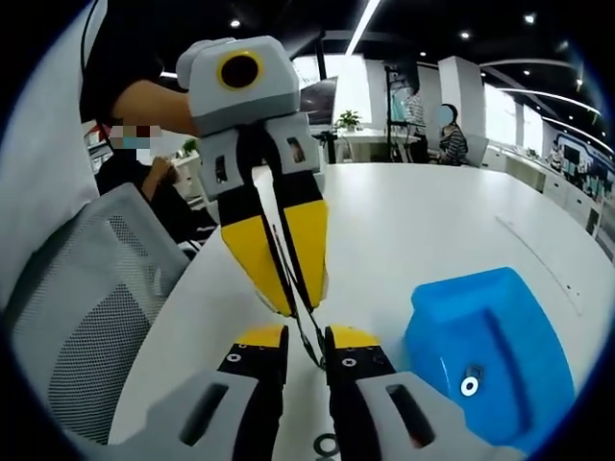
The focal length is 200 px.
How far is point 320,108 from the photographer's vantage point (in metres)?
0.757

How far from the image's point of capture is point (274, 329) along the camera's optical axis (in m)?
0.097

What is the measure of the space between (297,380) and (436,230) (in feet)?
0.929

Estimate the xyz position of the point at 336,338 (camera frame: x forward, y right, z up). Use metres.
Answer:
(0.092, 0.014, -0.052)

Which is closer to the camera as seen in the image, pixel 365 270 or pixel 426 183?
pixel 365 270

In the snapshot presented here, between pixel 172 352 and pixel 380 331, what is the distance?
19.6 centimetres

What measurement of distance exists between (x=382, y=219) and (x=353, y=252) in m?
0.105

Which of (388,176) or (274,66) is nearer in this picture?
(274,66)

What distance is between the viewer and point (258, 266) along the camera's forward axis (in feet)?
0.267

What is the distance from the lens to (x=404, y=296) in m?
0.183

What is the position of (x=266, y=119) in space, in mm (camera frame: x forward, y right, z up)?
(126, -30, 82)

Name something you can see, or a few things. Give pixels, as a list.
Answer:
- tweezers [293,279]

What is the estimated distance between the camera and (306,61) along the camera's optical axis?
10.234 ft

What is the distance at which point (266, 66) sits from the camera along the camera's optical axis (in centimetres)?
9.0

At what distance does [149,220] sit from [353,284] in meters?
0.281

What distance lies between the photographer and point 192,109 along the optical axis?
100mm

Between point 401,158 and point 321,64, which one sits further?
point 401,158

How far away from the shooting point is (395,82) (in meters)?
1.347
